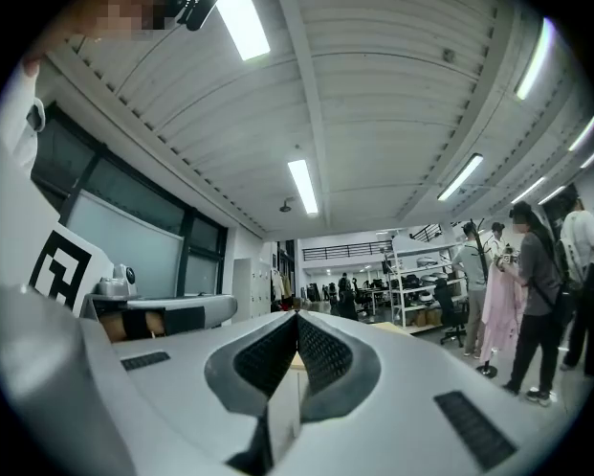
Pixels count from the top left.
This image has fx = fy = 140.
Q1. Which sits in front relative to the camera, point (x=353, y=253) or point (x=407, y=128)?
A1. point (x=407, y=128)

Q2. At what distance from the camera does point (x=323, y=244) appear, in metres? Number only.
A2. 5.64

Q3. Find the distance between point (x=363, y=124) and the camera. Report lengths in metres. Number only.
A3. 1.22

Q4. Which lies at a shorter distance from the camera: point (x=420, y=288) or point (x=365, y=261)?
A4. point (x=420, y=288)

